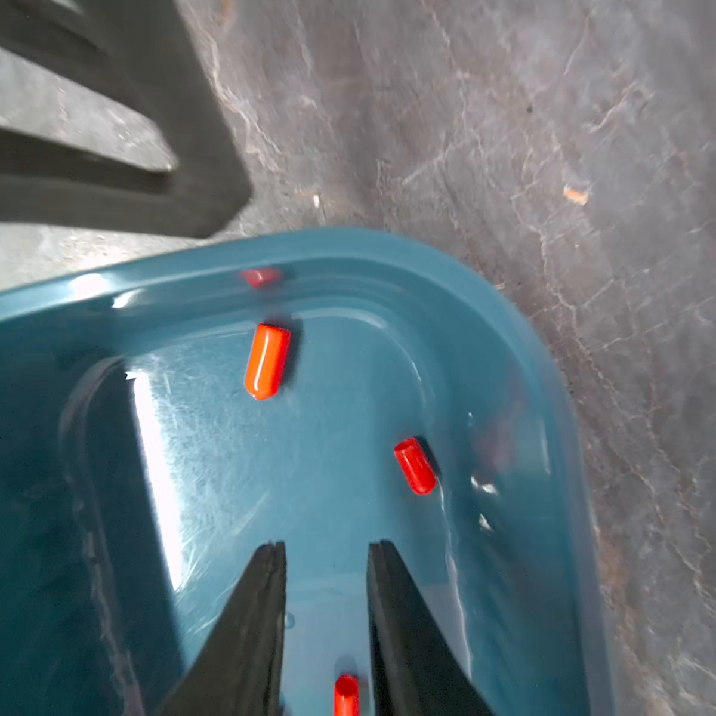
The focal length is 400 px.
Query: Along the approach vector, what's the offset from the TCP to the shallow teal plastic storage box at [61, 475]?
(a) 2.2 cm
(b) 4.6 cm
(c) 1.1 cm
(d) 9.5 cm
Result: b
Query: Is the shallow teal plastic storage box at [61, 475] to the gripper's left or to its right?
(a) left
(b) right
Result: a
